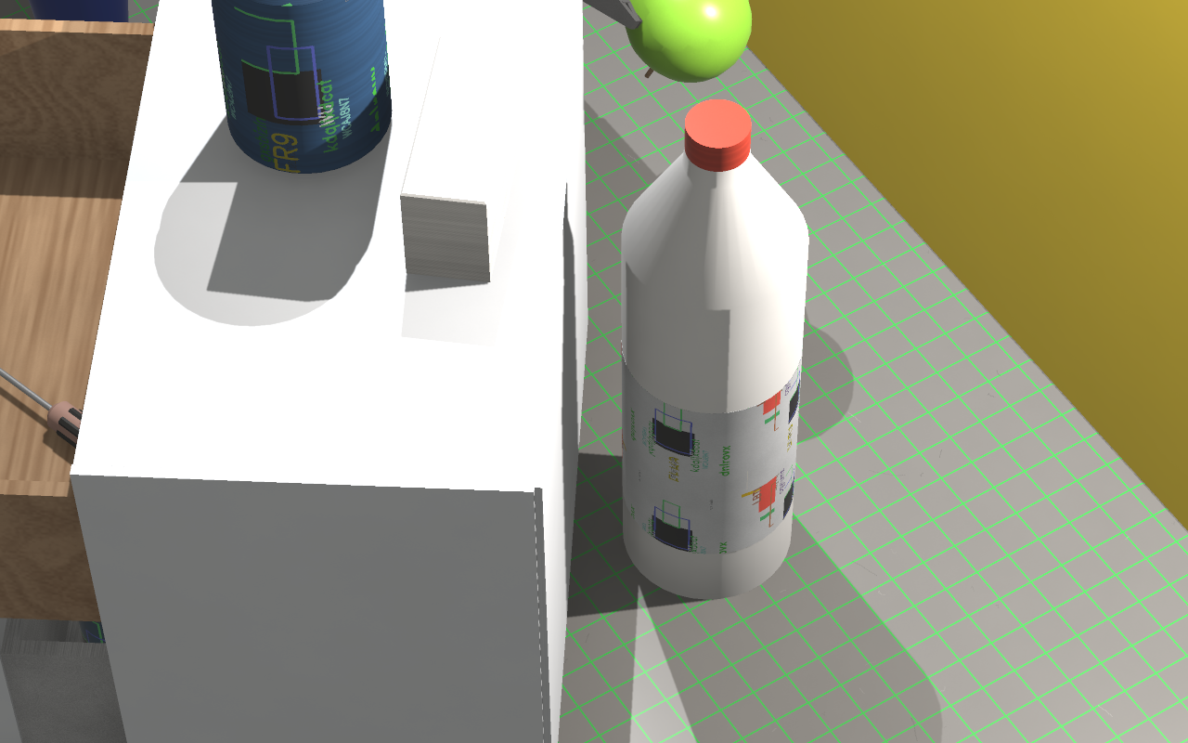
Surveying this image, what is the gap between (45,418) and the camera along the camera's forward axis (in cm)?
166.8

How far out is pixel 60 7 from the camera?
1944 millimetres

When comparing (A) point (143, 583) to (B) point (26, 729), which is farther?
(B) point (26, 729)

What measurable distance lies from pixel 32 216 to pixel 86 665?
0.836 feet

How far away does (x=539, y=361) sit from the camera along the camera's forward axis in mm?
1528

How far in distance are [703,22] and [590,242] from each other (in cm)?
25.9

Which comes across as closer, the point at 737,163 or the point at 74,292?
the point at 737,163

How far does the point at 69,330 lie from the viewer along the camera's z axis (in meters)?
1.70

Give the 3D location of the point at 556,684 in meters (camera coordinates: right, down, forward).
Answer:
(-0.018, 0.153, 1.672)

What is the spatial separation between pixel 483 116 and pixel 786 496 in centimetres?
29.6

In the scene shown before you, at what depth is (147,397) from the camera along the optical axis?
59.75 inches

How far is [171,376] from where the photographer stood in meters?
1.52

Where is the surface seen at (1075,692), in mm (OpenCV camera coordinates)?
(242, 161, 1724)

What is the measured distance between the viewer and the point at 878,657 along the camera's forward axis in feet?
5.71

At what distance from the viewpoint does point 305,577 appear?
1.54 m

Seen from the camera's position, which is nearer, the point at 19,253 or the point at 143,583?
the point at 143,583

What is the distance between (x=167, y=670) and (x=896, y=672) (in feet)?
1.23

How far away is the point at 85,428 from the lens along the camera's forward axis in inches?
59.32

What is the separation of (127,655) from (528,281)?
0.848 ft

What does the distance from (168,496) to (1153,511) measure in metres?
0.56

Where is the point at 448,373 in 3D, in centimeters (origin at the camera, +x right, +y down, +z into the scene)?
(-6.5, 0.1, 152.4)
